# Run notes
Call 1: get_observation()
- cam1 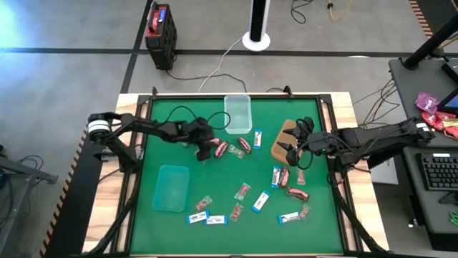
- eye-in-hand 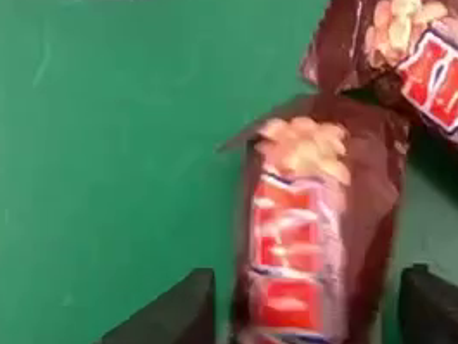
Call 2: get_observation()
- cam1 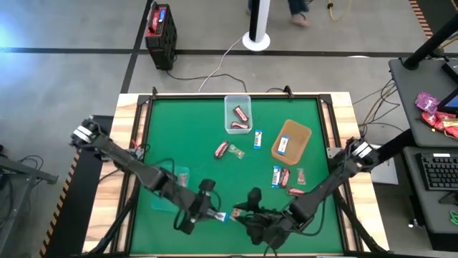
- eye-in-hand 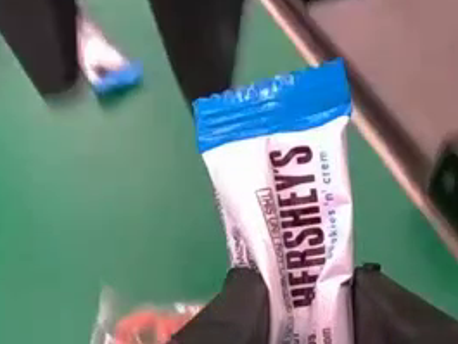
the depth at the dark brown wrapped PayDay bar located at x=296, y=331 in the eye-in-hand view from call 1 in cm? 9.3 centimetres.
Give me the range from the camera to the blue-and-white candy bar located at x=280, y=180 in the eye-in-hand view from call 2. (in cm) 10.8 centimetres.
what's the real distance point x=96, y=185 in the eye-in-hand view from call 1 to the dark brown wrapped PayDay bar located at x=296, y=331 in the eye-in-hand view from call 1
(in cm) 6.4 centimetres.
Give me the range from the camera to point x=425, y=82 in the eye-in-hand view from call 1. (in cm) 10.7 centimetres.
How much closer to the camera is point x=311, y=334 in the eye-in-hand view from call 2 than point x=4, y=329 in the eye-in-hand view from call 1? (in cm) 3.0 centimetres.
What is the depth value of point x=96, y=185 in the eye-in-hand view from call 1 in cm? 13.5 centimetres.
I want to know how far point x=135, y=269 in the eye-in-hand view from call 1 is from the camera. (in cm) 12.8 centimetres.
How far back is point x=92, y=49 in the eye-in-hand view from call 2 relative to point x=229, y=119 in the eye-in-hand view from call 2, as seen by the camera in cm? 28.0 centimetres.
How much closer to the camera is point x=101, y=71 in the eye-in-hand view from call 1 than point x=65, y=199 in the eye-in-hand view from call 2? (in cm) 18.4 centimetres.
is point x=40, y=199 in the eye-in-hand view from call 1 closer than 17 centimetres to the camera Yep.
